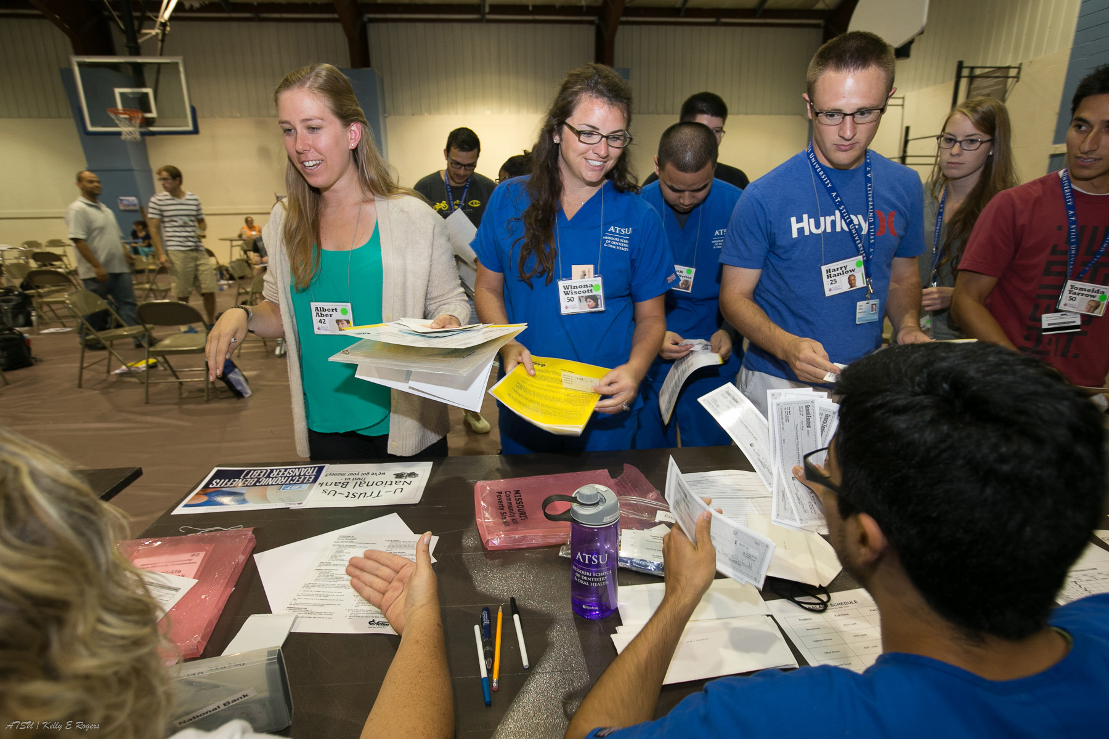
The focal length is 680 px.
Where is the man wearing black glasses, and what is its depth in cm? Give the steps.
Position in the image: (826, 234)
Edge pixels: (763, 410), (873, 34)
Size in the image = sqrt((873 - 763)^2 + (410 - 34)^2) = 392 px
True size ≈ 93.3 cm
Depth = focal length * true size / size in the image = 680 * 93.3 / 392 = 161.8 cm
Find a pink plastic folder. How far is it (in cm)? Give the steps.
Position in the image: (527, 497)
Edge pixels: (476, 515), (660, 493)
Size in the image = sqrt((660 - 476)^2 + (515 - 493)^2) = 185 px
True size ≈ 34.3 cm
Depth = focal length * true size / size in the image = 680 * 34.3 / 185 = 126.1 cm
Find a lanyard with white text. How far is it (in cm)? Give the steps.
Position in the image: (848, 216)
Edge pixels: (812, 142), (873, 292)
Size in the image = sqrt((873 - 812)^2 + (292 - 142)^2) = 162 px
True size ≈ 38.5 cm
Depth = focal length * true size / size in the image = 680 * 38.5 / 162 = 161.6 cm
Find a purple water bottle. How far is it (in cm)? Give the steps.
Position in the image: (591, 547)
Edge pixels: (587, 485), (597, 617)
Size in the image = sqrt((597 - 587)^2 + (617 - 485)^2) = 132 px
True size ≈ 19.1 cm
Depth = focal length * true size / size in the image = 680 * 19.1 / 132 = 98.4 cm
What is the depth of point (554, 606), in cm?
103.5
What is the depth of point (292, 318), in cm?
156.3
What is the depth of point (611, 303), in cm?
163.5
